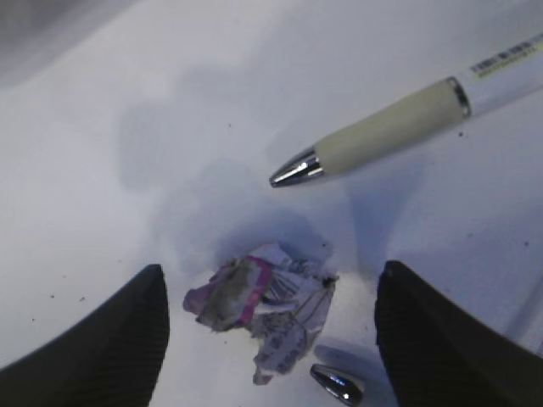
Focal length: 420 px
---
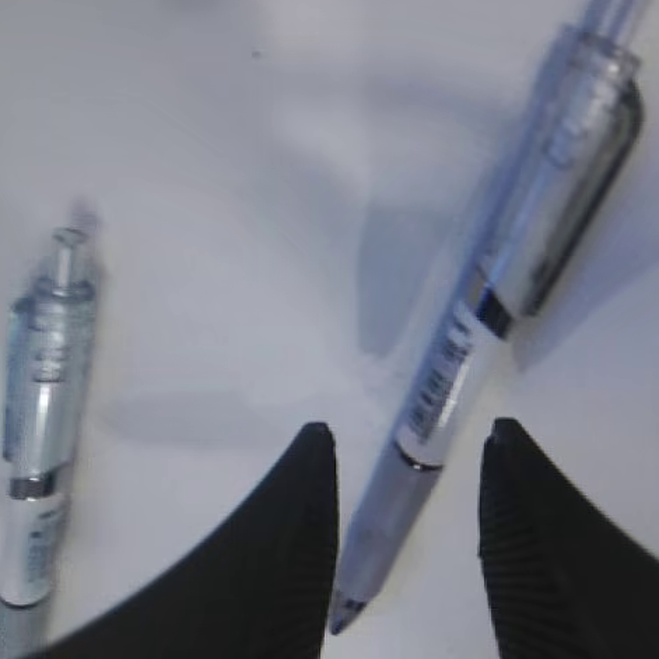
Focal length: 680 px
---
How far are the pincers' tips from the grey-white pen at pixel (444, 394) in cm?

1.3cm

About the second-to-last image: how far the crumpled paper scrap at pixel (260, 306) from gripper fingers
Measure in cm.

1.2cm

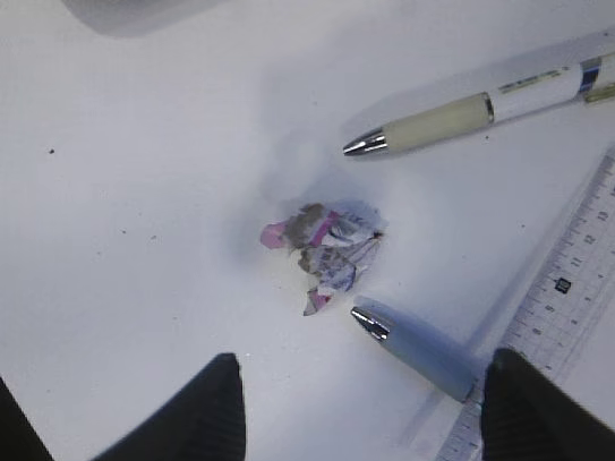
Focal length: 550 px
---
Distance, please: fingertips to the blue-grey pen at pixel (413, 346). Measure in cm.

9.6cm

